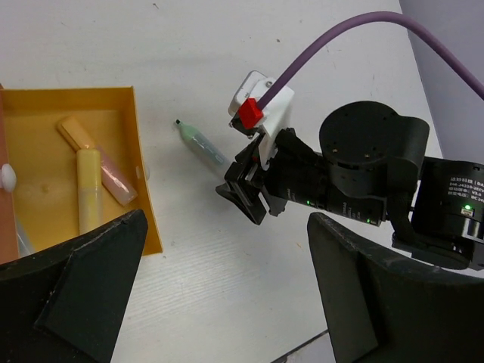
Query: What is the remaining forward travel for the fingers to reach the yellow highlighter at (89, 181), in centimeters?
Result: 12.1
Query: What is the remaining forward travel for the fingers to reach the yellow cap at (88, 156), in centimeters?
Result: 14.2
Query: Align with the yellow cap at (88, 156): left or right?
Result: left
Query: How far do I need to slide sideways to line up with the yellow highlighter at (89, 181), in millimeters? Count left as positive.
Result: +154
